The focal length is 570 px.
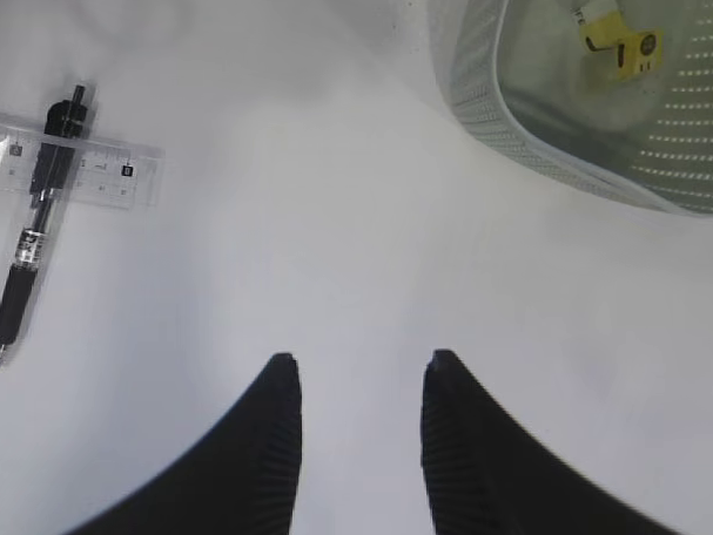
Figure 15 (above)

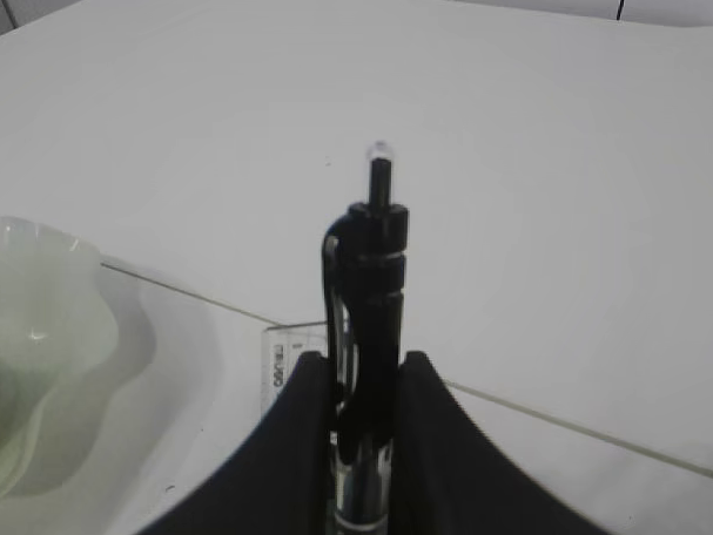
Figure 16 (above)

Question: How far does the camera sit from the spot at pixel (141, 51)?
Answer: It's roughly 678 mm from the lens.

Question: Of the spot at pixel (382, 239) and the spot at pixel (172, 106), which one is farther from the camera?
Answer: The spot at pixel (172, 106), by depth.

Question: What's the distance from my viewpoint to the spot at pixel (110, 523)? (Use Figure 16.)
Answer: That's 269 mm.

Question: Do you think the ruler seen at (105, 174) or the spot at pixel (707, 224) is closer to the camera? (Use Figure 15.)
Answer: The ruler seen at (105, 174) is the nearer one.

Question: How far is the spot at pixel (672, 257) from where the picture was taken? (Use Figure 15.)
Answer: It's 360 mm away.

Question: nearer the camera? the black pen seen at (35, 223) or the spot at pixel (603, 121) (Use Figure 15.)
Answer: The black pen seen at (35, 223) sits closer.

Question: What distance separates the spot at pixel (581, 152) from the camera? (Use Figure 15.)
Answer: 339 mm, roughly.

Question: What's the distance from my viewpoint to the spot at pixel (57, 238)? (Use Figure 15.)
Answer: Somewhere near 295 mm.

